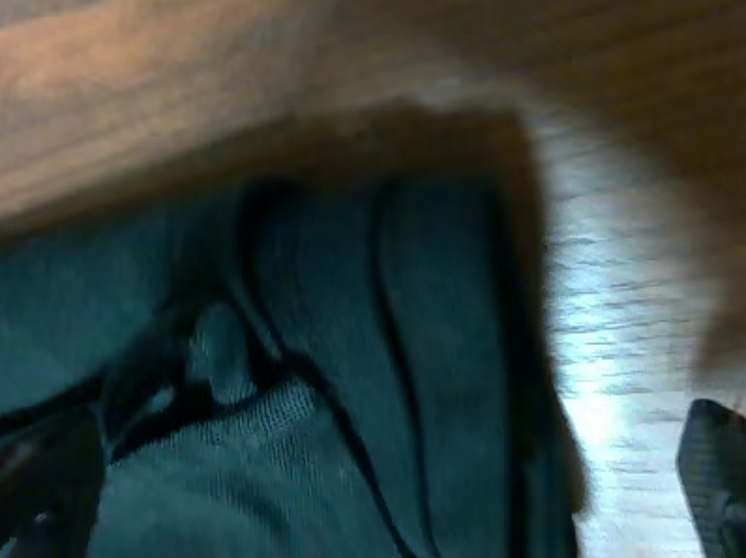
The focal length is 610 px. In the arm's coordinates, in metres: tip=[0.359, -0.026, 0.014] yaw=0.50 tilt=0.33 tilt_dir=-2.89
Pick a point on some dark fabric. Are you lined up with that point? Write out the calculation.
Dark fabric: at (336, 452)
Where the gripper would land: (424, 376)
Offset right in the picture ≈ -0.019 m
Offset up in the picture ≈ -0.022 m
Picture right, in the arm's axes = (cos(yaw), sin(yaw)) = (cos(0.50), sin(0.50)) = (0.878, 0.479)
Picture up, in the arm's axes = (-sin(yaw), cos(yaw)) = (-0.479, 0.878)
Move = offset right × picture right + offset up × picture up = -0.019 × (0.878, 0.479) + (-0.022) × (-0.479, 0.878) = (-0.006, -0.028) m
Goal = tip + move = (0.359, -0.026) + (-0.006, -0.028) = (0.353, -0.054) m
Distance to move = √((-0.006)² + (-0.028)²) = 0.029 m
Lined up (within 0.02 m)? 0.029 ≥ 0.02, so no
